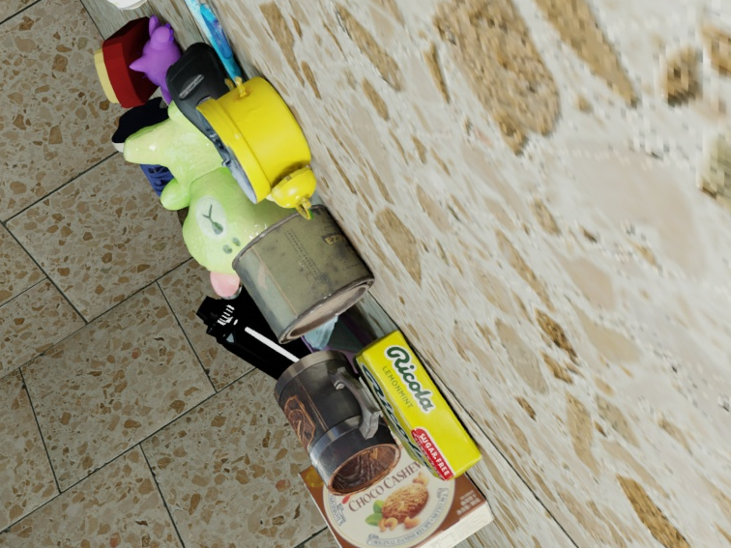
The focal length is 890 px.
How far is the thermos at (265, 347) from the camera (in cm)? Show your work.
Edge pixels: (196, 312), (357, 343)
Actual span parallel to the image plane ≈ 19.7 cm
Span in pixels = √((357 - 196)² + (343 - 312)²) = 164 px
Distance from the camera = focal length × actual span / span in pixels = 890 × 19.7 / 164 = 106.9 cm
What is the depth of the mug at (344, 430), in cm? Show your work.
Edge pixels: (302, 357), (374, 484)
Actual span parallel to the image plane ≈ 13.2 cm
Span in pixels = √((374 - 302)² + (484 - 357)²) = 146 px
Distance from the camera = focal length × actual span / span in pixels = 890 × 13.2 / 146 = 80.5 cm
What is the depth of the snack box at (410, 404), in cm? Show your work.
Edge pixels: (371, 343), (458, 476)
Actual span parallel to the image plane ≈ 14.1 cm
Span in pixels = √((458 - 371)² + (476 - 343)²) = 159 px
Distance from the camera = focal length × actual span / span in pixels = 890 × 14.1 / 159 = 78.9 cm
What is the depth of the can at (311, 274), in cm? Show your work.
Edge pixels: (257, 306), (351, 243)
Actual span parallel to the image plane ≈ 9.0 cm
Span in pixels = √((351 - 257)² + (306 - 243)²) = 113 px
Distance from the camera = focal length × actual span / span in pixels = 890 × 9.0 / 113 = 70.9 cm
